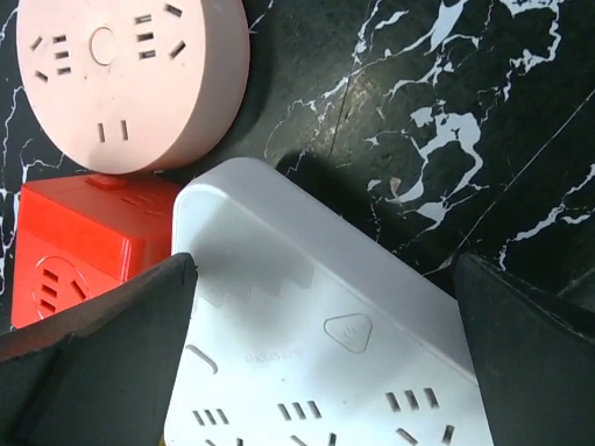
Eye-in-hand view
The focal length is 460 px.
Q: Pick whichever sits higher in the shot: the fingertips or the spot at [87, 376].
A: The fingertips.
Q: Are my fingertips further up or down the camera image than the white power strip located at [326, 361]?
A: Up.
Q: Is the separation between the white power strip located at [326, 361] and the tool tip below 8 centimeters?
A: Yes.
